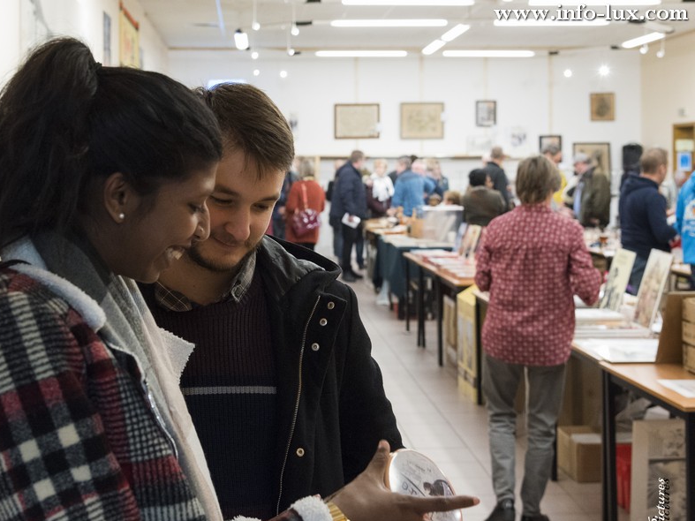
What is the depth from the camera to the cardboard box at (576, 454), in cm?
500.4
